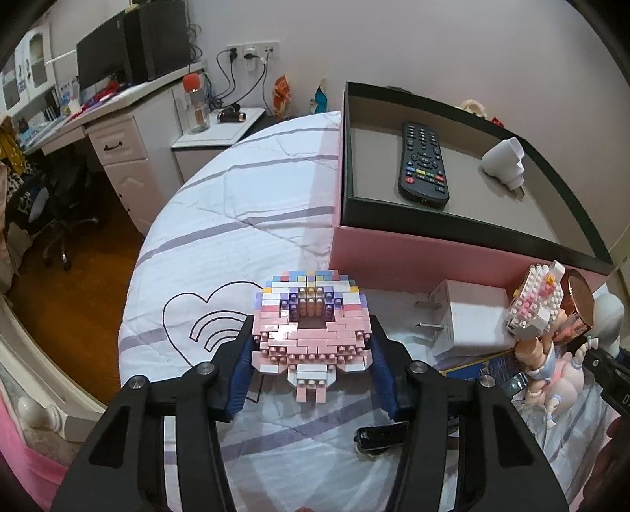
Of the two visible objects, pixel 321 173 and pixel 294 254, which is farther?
pixel 321 173

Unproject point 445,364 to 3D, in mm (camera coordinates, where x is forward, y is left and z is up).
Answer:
(104, -72, -55)

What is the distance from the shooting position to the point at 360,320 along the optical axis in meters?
0.098

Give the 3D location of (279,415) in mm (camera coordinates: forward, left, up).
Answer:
(91, 13, -69)

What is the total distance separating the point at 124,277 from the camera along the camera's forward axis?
0.930 metres

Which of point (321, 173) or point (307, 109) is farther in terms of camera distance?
point (307, 109)

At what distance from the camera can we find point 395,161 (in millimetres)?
214

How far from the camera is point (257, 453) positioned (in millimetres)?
79

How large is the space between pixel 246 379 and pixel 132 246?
52.05 inches

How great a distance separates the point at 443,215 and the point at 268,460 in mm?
130

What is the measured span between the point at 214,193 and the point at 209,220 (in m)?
0.030

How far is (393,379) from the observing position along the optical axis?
0.231 ft

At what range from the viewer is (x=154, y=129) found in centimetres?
66.4

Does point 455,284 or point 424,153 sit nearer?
point 455,284

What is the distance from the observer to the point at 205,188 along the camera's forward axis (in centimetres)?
18.0

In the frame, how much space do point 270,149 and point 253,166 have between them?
3.4 cm

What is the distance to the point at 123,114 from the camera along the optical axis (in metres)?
0.517
